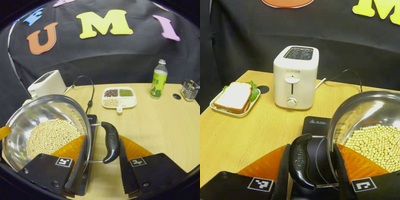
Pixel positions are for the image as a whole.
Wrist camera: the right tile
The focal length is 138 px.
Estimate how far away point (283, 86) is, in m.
0.36
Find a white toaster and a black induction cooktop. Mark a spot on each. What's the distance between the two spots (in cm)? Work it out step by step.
White toaster: at (295, 76), depth ≈ 34.2 cm
Black induction cooktop: at (314, 125), depth ≈ 30.5 cm
Offset across the image ≈ 13.7 cm
Depth offset = 34.2 - 30.5 = 3.7 cm
Distance = √(offset across the image² + depth offset²) = √(13.7² + 3.7²) = 14.2 cm
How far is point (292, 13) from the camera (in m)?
0.53
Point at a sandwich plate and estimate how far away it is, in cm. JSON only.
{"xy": [235, 98], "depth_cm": 34.5}
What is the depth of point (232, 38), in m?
0.56
